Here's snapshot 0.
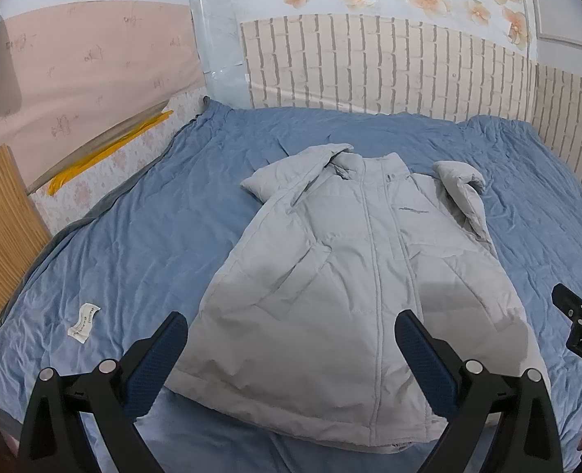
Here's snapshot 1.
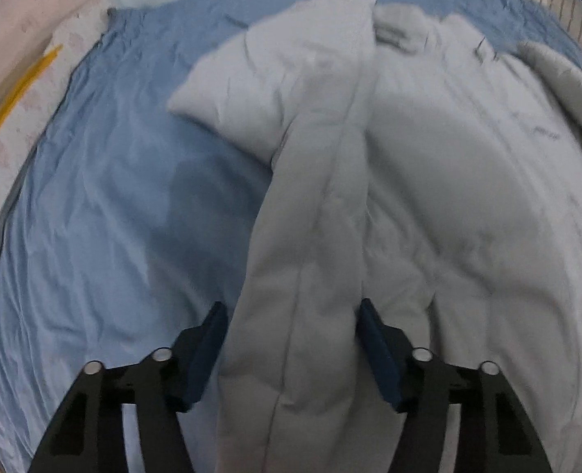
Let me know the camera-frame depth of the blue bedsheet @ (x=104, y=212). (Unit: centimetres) 20.6
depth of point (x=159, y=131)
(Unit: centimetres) 23.7
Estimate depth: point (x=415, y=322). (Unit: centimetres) 11.5
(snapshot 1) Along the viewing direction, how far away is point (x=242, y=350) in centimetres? 9.2
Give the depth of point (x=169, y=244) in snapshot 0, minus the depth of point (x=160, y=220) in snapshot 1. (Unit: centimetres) 33.4
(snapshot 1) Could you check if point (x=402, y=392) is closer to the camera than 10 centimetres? yes
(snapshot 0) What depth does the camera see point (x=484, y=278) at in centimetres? 33.8
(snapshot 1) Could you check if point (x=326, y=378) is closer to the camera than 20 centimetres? yes
